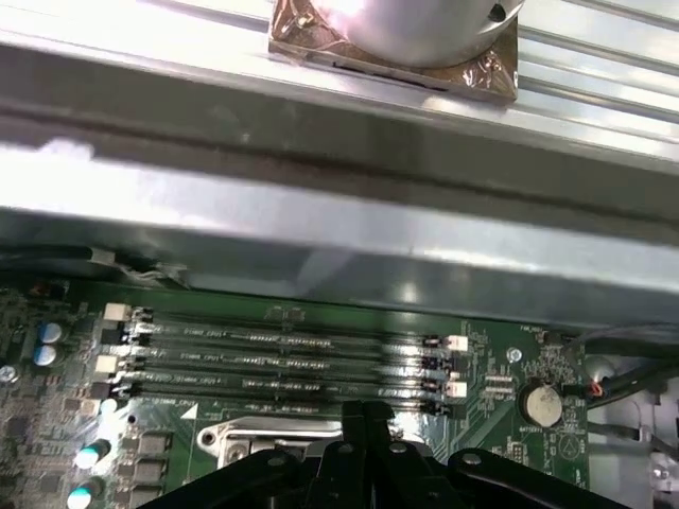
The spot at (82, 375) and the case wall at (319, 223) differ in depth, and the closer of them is the case wall at (319, 223).
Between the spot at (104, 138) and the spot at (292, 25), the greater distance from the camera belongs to the spot at (292, 25).
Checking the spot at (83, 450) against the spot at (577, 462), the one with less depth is the spot at (83, 450).
